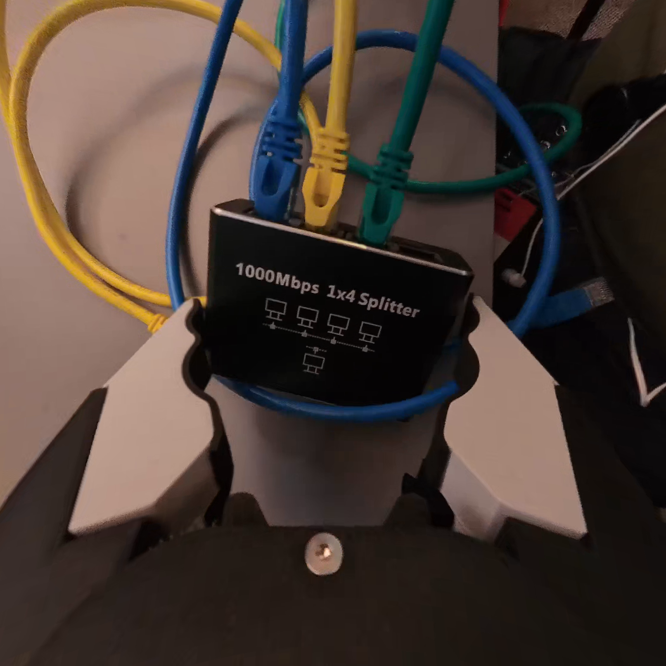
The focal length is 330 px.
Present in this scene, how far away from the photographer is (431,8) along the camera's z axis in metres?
0.078

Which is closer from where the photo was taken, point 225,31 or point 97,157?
point 225,31

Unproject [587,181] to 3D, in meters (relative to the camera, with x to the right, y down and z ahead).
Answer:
(0.164, -0.099, 0.210)

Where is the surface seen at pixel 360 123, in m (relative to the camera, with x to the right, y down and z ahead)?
(0.013, -0.102, 0.157)

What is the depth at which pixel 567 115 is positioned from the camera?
0.542ft

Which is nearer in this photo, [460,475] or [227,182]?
[460,475]

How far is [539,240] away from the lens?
0.258m

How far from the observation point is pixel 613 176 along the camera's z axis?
7.59 inches

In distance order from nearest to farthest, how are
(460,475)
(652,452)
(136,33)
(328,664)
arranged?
1. (328,664)
2. (460,475)
3. (136,33)
4. (652,452)

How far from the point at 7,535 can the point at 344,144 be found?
11.2cm

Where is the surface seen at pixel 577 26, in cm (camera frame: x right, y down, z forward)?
(47.6, -60.0, 62.5)

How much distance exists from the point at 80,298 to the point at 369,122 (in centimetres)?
17.0

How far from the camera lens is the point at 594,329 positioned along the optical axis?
0.236 meters

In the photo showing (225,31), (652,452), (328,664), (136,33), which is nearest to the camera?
(328,664)

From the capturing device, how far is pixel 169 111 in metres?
0.168

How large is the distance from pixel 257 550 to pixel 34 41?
22.3cm

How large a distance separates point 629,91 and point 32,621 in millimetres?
291

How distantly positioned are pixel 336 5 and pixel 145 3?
12.5cm

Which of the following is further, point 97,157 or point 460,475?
point 97,157

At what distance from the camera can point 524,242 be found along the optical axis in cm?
26.5

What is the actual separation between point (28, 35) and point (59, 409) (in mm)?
205

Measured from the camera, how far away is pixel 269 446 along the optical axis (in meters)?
0.159

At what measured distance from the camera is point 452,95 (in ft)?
0.499
